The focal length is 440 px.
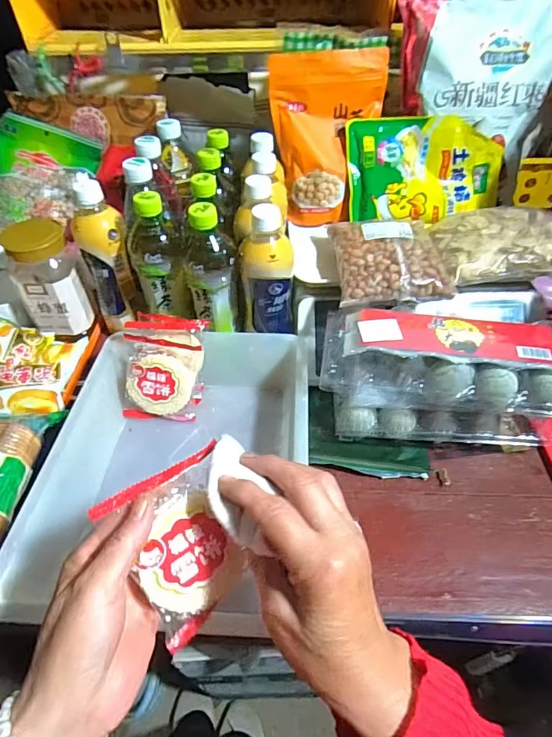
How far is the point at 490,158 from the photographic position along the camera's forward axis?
61.9cm

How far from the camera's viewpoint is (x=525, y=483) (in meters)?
0.491

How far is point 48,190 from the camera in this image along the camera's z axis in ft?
2.214

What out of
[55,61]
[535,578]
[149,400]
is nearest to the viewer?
[535,578]

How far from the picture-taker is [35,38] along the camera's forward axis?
653 mm

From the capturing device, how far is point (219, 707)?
102.5 cm

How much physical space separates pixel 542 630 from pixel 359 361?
302mm

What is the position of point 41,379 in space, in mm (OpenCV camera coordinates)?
(-272, 12, 515)

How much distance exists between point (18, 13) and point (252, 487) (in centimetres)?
75.7

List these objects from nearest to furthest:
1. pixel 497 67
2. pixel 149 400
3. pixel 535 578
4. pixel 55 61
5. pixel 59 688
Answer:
pixel 59 688
pixel 535 578
pixel 149 400
pixel 497 67
pixel 55 61

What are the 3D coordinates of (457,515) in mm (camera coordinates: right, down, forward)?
(190, 155, 464)

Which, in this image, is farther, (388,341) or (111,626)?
(388,341)

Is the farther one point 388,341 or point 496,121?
point 496,121

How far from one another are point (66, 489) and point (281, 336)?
292 mm

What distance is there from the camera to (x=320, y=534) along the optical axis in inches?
9.29

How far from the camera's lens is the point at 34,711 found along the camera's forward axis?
219mm

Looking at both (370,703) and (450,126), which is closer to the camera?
(370,703)

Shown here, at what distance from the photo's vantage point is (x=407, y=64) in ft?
1.996

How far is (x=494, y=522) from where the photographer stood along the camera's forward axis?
1.514 feet

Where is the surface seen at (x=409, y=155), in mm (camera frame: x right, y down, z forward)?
(190, -304, 632)

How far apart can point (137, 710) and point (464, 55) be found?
1.263m

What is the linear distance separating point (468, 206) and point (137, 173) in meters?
0.460

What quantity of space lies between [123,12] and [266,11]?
259mm
